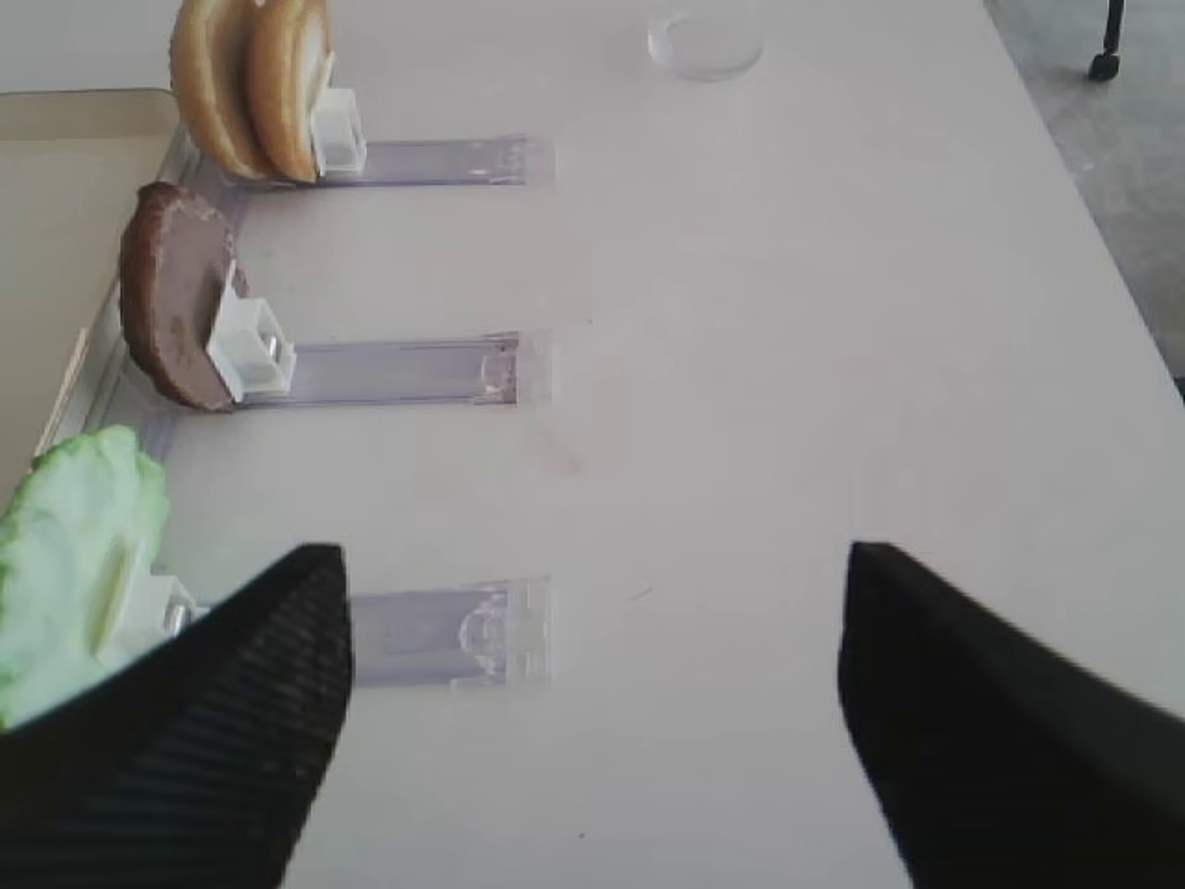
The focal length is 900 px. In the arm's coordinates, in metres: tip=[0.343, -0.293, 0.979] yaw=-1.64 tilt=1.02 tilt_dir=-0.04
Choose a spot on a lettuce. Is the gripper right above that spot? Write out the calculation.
Lettuce: at (65, 567)
Going straight down, the gripper lands at: (617, 885)
Offset right in the image ≈ -0.161 m
Offset up in the image ≈ 0.072 m
Image right, in the arm's axes = (cos(yaw), sin(yaw)) = (cos(-1.64), sin(-1.64)) = (-0.069, -0.998)
Image up, in the arm's axes = (-sin(yaw), cos(yaw)) = (0.998, -0.069)
Move = offset right × image right + offset up × image up = -0.161 × (-0.069, -0.998) + 0.072 × (0.998, -0.069) = (0.083, 0.156) m
Target = tip + move = (0.343, -0.293) + (0.083, 0.156) = (0.426, -0.137) m
Distance to move = √(0.083² + 0.156²) = 0.177 m
Lined up (within 0.02 m)? 0.177 ≥ 0.02, so no
